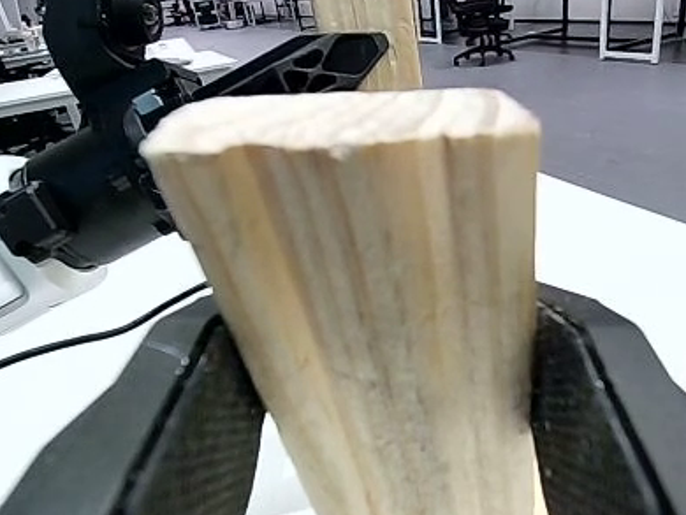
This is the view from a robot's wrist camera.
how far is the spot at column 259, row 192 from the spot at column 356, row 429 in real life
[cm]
around 3.8 centimeters
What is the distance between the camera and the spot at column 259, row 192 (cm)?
around 6.7 centimeters
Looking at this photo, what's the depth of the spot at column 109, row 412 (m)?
around 0.066 meters
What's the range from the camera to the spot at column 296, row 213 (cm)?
around 6.7 centimeters
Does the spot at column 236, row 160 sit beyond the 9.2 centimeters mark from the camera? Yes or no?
no
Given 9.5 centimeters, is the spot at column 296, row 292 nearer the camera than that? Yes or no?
yes
